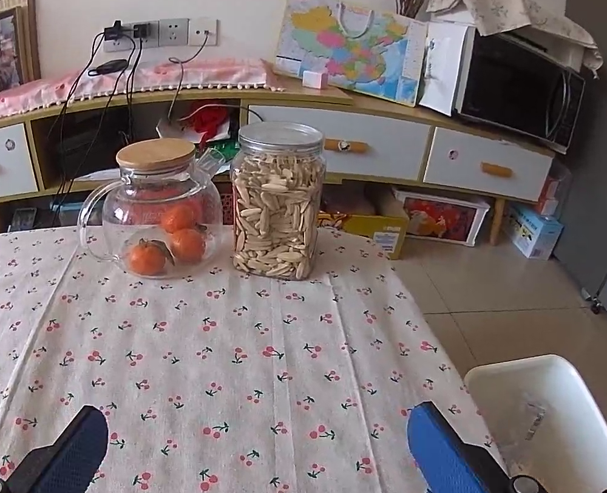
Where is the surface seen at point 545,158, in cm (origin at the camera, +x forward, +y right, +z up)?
(101.7, 79.4, 31.6)

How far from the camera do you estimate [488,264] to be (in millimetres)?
1124

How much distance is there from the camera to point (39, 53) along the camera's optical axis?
85.0 cm

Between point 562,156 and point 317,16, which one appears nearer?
point 317,16

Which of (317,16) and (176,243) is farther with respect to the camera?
(317,16)

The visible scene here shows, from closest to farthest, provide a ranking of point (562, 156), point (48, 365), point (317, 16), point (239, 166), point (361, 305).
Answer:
point (48, 365) < point (239, 166) < point (361, 305) < point (317, 16) < point (562, 156)

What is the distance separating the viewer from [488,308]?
0.94m

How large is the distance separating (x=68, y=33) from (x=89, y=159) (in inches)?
18.30

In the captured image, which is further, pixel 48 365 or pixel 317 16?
pixel 317 16

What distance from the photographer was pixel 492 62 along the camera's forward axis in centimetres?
79.9

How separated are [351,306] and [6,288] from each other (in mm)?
393

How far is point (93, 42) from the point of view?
83.3 cm

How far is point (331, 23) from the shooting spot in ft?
3.16

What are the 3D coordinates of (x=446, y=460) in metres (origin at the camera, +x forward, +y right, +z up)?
(0.083, 0.040, -0.054)

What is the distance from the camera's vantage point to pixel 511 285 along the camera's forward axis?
1.05 metres

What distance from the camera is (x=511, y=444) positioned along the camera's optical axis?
0.42 meters

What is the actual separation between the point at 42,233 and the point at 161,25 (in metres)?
0.81

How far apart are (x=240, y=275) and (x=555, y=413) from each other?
48.9 centimetres

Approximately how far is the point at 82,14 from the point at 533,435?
1447 mm

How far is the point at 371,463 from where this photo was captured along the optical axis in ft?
0.78

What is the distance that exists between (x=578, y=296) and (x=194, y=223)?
130.2 centimetres

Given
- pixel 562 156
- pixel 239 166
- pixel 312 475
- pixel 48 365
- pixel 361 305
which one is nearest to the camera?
pixel 312 475

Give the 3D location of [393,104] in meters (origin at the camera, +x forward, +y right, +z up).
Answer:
(0.997, 0.261, 0.410)
